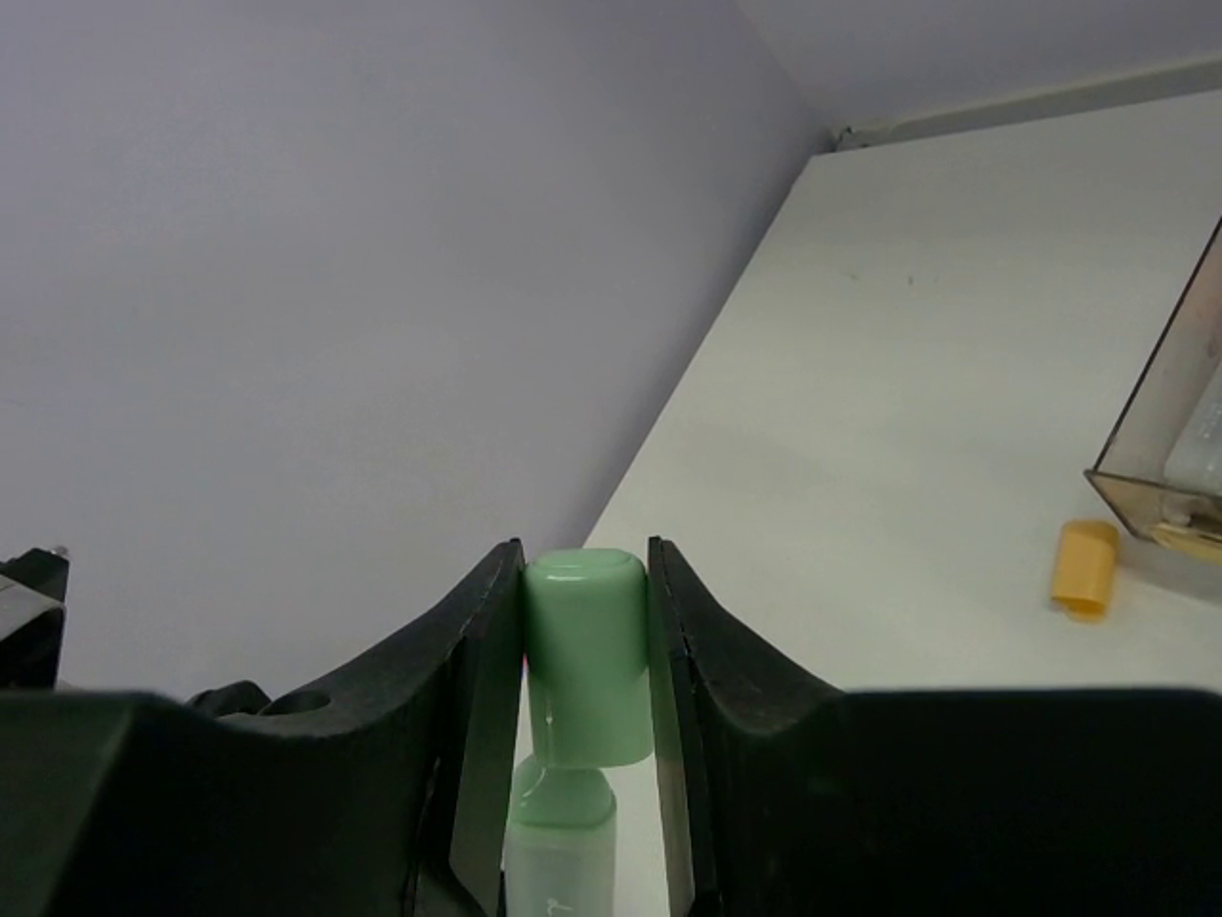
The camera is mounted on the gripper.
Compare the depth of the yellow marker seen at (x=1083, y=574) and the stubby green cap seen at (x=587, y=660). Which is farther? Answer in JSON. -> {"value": "yellow marker"}
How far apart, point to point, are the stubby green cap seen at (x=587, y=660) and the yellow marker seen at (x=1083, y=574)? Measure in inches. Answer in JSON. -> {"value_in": 11.5}
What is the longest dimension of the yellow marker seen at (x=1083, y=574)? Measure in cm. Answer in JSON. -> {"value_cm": 4.7}
